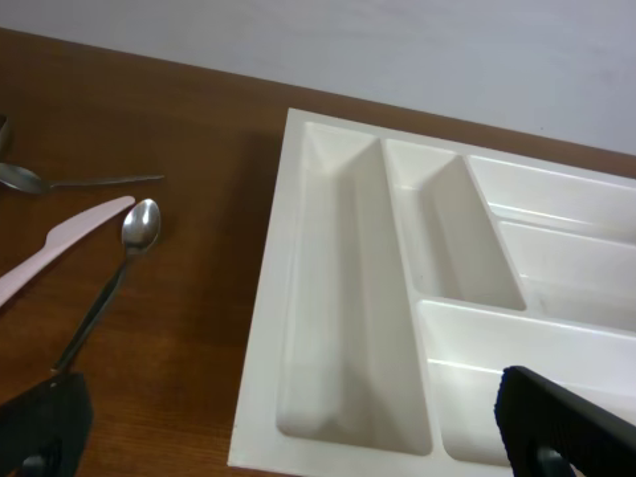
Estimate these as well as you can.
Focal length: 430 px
Prompt: If the two vertical halves of the frame changed places, would the thin metal handle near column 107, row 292 be found to the left of the centre line?
Response: No

Prompt: From the camera's perspective, if the gripper moves sideways to knock the thin metal handle aside, is the gripper side closest to the thin metal handle its right or left?
Response: Left

